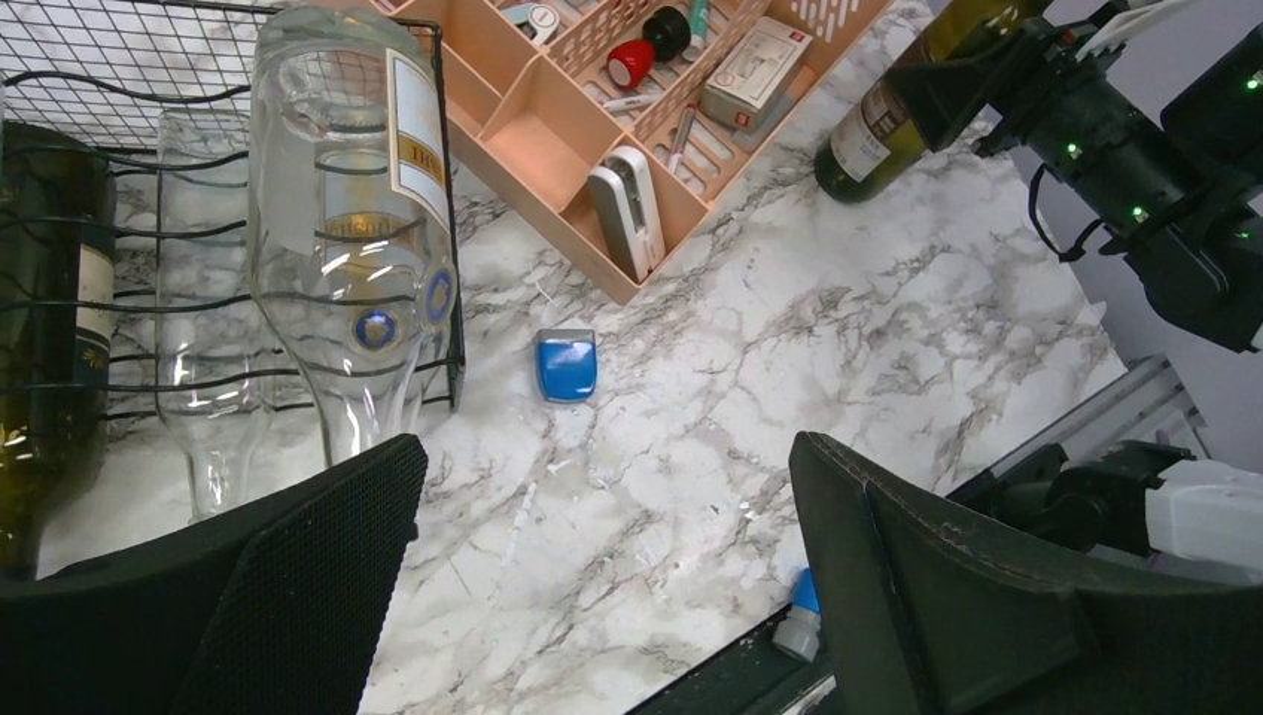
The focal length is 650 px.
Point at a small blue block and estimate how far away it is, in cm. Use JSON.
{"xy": [563, 346], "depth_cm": 47.0}
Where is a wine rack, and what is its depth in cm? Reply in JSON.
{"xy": [107, 60], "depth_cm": 43.7}
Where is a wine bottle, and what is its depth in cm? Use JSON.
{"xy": [54, 179], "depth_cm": 35.5}
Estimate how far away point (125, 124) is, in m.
0.426
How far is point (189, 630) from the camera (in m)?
0.071
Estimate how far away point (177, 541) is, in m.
0.085
